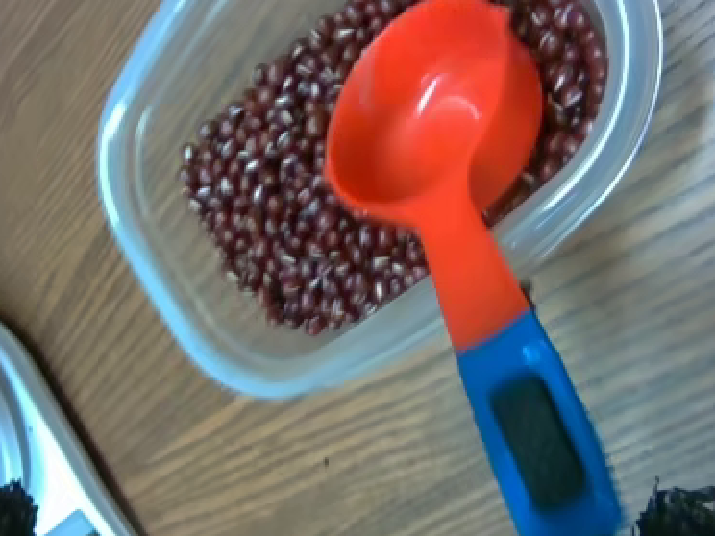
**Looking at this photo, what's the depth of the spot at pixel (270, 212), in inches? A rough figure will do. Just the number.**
8

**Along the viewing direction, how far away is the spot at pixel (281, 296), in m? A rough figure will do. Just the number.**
0.21

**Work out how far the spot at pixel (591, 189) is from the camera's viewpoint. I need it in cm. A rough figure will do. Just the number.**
14

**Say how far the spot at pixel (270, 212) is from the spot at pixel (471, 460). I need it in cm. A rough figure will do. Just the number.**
12

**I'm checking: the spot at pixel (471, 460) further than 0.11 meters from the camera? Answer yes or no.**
yes

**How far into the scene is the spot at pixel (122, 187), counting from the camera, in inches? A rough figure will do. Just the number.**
8

